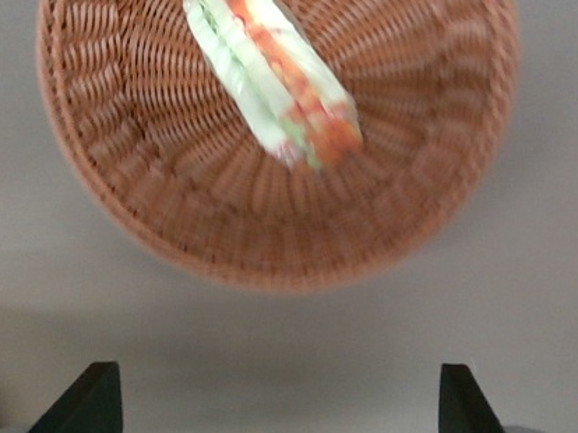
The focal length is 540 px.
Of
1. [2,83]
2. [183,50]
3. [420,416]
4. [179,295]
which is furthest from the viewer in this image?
[420,416]

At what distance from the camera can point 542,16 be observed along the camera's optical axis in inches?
14.02

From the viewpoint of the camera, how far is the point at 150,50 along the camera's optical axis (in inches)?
14.54

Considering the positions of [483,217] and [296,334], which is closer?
[483,217]

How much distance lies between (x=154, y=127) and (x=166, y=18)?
7.6 cm

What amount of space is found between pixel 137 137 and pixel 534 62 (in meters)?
0.286

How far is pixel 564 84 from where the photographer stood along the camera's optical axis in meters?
0.373

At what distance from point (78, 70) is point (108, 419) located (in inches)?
10.31

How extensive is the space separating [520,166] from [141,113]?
0.925 feet

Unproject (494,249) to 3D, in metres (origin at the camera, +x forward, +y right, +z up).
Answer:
(0.428, 0.166, -0.026)

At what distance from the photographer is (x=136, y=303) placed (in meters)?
0.464

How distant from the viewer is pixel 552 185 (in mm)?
404

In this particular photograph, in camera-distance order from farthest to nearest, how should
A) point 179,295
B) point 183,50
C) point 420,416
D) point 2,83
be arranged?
point 420,416, point 179,295, point 2,83, point 183,50

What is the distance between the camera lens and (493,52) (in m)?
0.319

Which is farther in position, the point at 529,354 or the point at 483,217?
the point at 529,354

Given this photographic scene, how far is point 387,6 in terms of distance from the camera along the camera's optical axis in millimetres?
348

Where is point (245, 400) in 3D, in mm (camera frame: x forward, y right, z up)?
(500, -39, -166)

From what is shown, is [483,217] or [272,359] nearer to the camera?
[483,217]

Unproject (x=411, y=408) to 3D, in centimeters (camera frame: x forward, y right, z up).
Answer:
(49.6, 11.2, -17.6)

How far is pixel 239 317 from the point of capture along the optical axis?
466mm

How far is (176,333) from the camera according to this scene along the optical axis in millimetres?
474

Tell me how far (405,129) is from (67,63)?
0.225 metres

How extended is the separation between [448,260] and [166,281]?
0.759 feet
